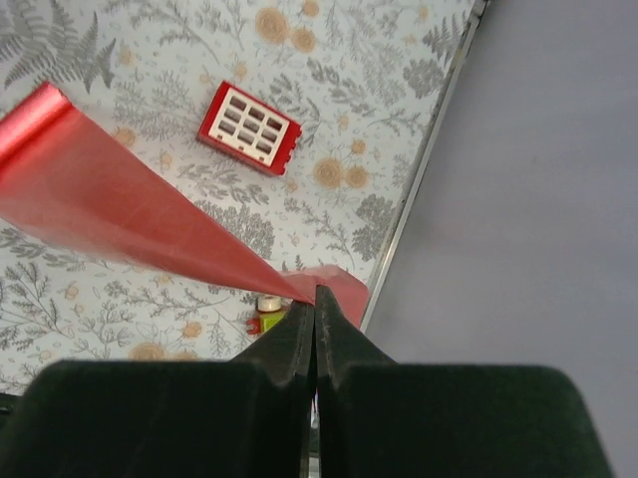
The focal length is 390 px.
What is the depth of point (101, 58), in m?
0.386
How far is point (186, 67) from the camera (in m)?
0.418
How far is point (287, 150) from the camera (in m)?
0.440
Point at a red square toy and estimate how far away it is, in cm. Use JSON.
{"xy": [240, 124], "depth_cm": 41.5}
